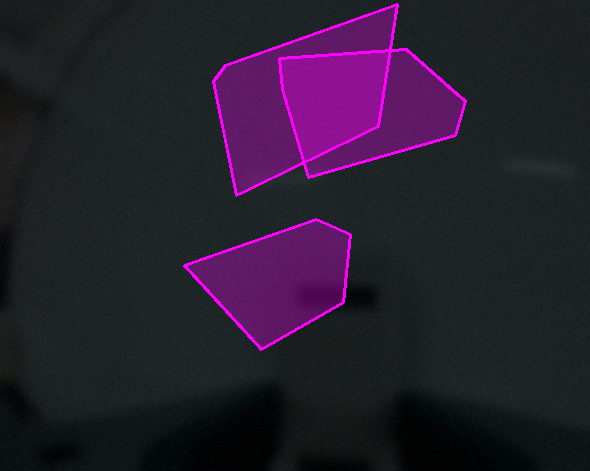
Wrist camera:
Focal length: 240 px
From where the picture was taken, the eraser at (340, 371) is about 8.0 cm away.
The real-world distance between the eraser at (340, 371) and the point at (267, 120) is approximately 16.3 cm.
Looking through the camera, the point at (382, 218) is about 12.8 cm away.
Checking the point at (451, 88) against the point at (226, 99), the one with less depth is the point at (451, 88).
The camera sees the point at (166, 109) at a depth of 22.1 cm.
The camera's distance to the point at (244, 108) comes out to 18.2 cm.
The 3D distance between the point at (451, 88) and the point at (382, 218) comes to 10.2 cm.
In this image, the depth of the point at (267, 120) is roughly 17.0 cm.
